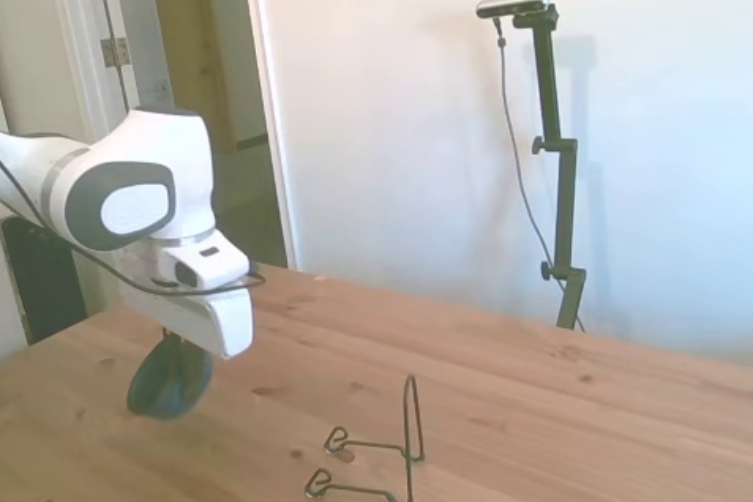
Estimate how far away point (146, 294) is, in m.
0.724
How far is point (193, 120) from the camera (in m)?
0.627
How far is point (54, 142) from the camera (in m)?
0.636
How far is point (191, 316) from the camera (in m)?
0.667
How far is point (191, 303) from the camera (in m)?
0.667
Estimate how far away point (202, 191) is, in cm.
64.0
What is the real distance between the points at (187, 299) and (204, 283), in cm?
7.0
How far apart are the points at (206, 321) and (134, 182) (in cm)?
17.5
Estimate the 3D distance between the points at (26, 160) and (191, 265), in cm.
19.6
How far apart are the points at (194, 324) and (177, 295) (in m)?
0.039
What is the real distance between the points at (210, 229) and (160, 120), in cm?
12.9
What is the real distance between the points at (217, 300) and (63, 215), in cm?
16.9
